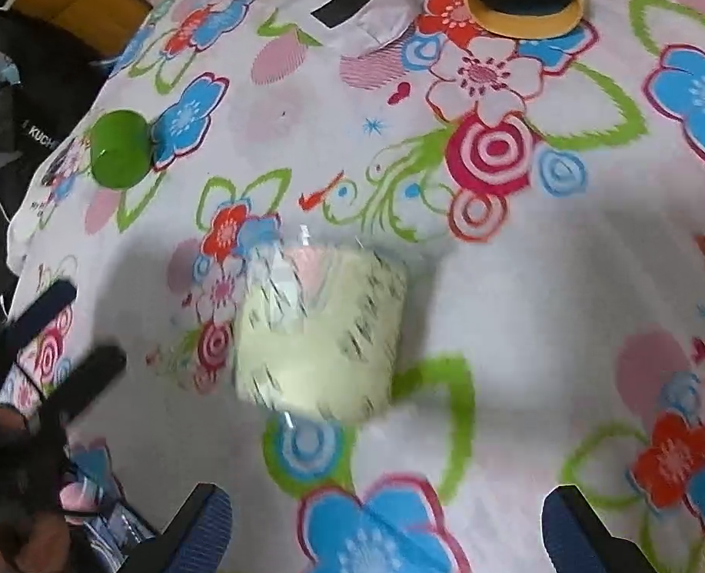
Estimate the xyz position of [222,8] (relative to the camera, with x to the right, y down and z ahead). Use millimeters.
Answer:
(-133, -287, 410)

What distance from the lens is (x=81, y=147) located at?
0.453 m

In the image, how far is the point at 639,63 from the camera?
0.206 metres

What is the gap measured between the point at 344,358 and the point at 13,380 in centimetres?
42.1

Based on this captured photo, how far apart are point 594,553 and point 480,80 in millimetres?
242

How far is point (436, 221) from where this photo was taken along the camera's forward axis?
0.750ft

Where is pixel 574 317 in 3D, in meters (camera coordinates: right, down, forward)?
(0.094, 0.011, 0.185)

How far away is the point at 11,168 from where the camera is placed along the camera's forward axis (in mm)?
903

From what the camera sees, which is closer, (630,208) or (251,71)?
(630,208)

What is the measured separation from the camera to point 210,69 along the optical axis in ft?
1.224

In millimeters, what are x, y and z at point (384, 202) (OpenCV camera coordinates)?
(16, -44, 246)

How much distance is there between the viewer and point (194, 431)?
257 millimetres

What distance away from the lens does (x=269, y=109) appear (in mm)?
313

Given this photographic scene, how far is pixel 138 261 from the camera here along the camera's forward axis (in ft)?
1.085

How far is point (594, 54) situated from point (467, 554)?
0.267m

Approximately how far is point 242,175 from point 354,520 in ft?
0.725

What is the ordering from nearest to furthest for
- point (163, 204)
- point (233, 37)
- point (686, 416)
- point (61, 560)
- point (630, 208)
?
1. point (686, 416)
2. point (630, 208)
3. point (61, 560)
4. point (163, 204)
5. point (233, 37)

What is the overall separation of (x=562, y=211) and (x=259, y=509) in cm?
21.0

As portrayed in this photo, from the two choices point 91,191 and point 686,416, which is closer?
point 686,416

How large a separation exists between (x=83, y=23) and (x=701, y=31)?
1.112m

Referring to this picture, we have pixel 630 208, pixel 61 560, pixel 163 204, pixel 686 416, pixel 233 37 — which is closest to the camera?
pixel 686 416

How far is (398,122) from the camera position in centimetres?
25.9

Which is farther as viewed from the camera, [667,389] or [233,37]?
[233,37]
